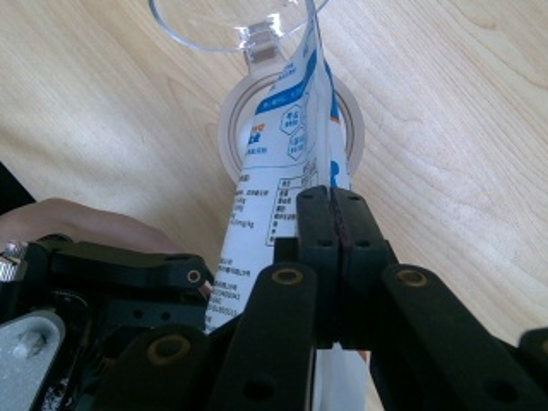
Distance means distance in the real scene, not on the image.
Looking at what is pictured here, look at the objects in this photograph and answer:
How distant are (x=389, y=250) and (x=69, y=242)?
0.123m

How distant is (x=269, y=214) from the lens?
0.151m

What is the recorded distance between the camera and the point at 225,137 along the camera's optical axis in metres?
0.200

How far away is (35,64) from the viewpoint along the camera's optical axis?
295mm

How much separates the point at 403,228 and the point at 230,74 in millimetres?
182

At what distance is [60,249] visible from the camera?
0.139 m

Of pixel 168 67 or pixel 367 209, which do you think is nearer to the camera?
pixel 367 209

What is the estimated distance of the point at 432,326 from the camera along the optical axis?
0.193ft

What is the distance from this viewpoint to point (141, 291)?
14.6 centimetres

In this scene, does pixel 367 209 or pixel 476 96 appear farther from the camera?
pixel 476 96

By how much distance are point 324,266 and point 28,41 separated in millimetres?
324

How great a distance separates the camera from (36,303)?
13.0cm

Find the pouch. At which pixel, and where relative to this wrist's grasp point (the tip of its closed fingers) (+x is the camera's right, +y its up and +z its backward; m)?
(285, 161), offset (-0.010, 0.025, -0.050)

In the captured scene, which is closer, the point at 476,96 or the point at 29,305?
the point at 29,305

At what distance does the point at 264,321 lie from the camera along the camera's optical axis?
0.061 metres

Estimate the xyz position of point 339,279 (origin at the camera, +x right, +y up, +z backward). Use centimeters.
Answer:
(1.5, -1.7, -8.3)

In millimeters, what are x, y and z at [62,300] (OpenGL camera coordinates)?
(-74, -33, -134)

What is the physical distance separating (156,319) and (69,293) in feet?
0.104
